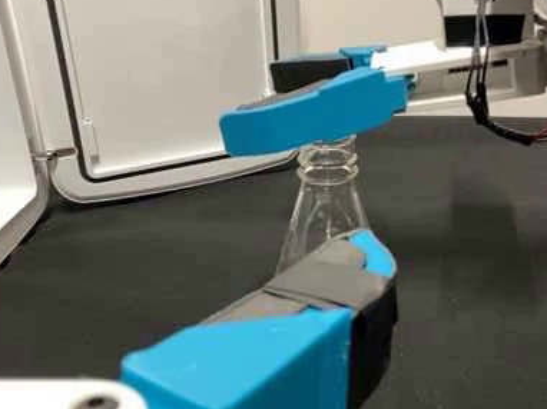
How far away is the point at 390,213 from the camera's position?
1.876ft

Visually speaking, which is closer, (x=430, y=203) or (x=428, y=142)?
(x=430, y=203)

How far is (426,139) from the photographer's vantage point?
0.752 meters

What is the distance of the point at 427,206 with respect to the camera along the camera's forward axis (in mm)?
580

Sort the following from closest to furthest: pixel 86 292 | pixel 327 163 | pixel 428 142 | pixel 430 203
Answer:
1. pixel 327 163
2. pixel 86 292
3. pixel 430 203
4. pixel 428 142

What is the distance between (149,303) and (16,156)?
21.9cm

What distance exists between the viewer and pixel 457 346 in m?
0.394

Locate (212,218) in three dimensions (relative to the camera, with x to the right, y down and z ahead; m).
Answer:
(-0.056, 0.012, 0.582)

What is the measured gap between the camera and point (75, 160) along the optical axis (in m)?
0.595

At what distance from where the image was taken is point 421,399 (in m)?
0.354

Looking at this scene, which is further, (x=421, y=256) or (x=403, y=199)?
(x=403, y=199)

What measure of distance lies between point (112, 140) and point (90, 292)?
0.607 feet

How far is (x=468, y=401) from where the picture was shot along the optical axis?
0.351 m

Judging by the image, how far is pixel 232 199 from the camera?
62.1 cm

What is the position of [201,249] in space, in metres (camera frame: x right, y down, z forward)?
(-0.060, 0.037, 0.529)

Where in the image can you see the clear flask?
(327, 216)

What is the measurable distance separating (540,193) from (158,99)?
0.368m

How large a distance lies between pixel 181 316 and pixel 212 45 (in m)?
0.290
